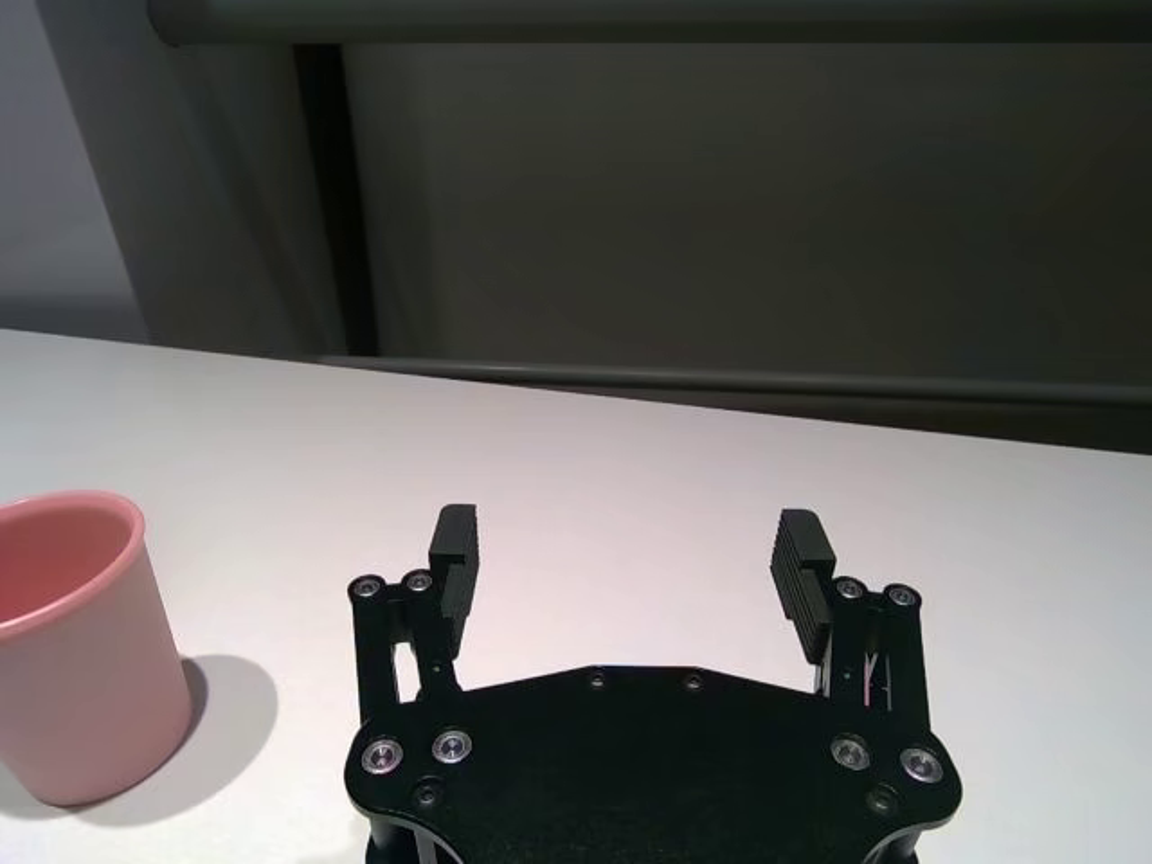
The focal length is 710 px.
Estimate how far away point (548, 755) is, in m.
0.100
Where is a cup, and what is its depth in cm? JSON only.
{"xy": [94, 684], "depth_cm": 20.7}
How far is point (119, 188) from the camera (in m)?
0.578
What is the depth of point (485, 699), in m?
0.109
